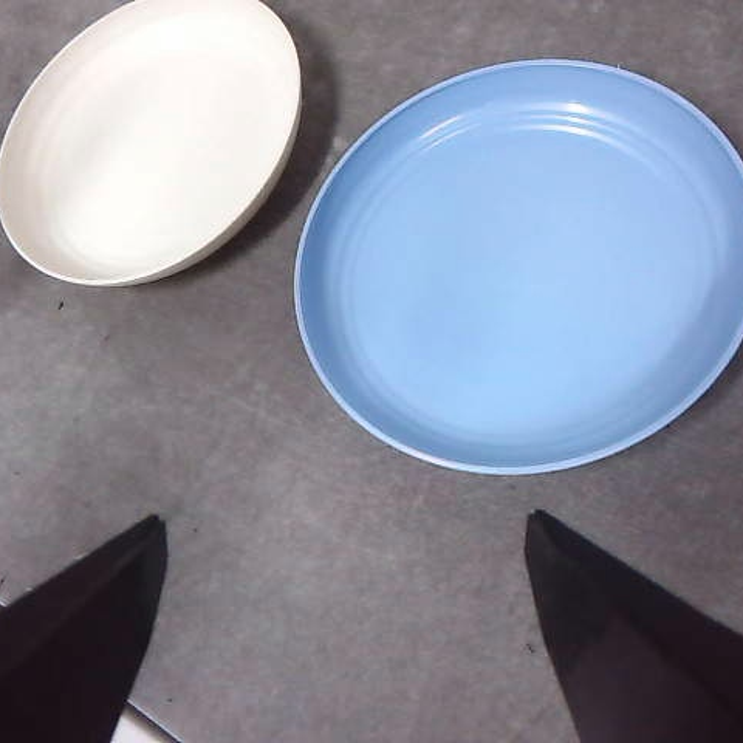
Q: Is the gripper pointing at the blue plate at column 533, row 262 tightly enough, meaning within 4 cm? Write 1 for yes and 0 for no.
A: 0
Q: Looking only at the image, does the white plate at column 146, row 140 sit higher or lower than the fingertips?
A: The white plate at column 146, row 140 is higher in the image.
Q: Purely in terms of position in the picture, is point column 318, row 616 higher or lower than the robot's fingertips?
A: In the picture, point column 318, row 616 appears lower than the robot's fingertips.
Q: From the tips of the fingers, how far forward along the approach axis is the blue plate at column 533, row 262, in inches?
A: It's 8.5 in.
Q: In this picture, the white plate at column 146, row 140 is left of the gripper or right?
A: Left, that's it.
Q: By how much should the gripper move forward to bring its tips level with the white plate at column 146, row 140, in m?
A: 0.348 m or so.
